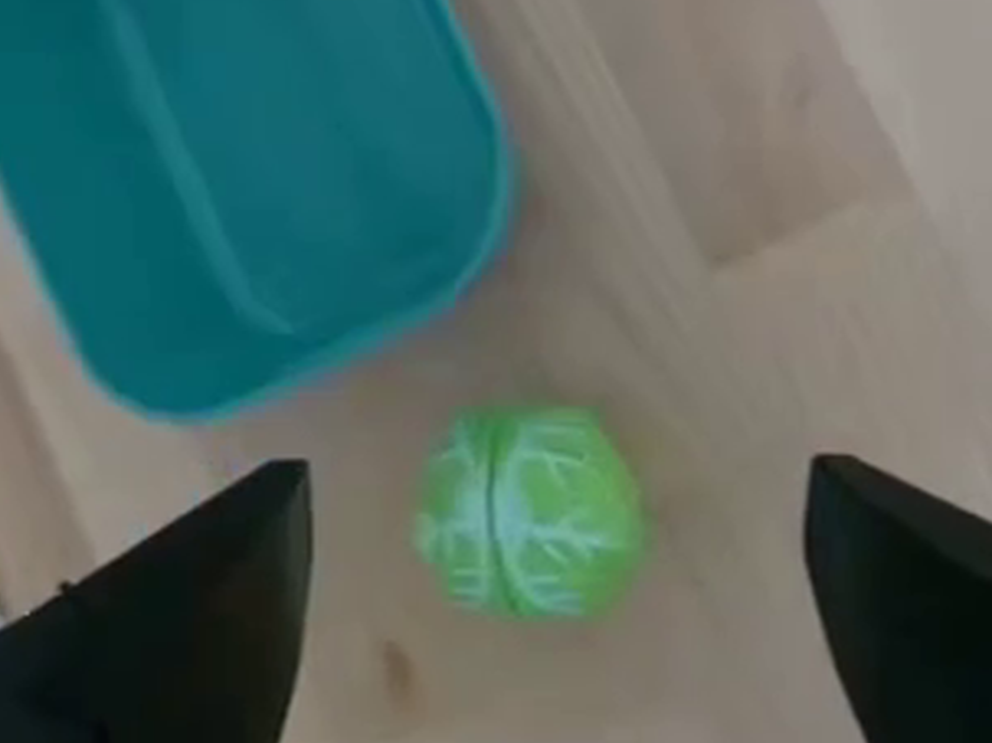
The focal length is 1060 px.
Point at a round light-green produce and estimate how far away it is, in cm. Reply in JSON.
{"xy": [532, 515], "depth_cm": 22.0}
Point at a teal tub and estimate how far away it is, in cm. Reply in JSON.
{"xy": [234, 116], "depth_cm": 27.4}
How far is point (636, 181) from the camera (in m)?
0.250
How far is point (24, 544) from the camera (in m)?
0.306
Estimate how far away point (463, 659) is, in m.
0.272
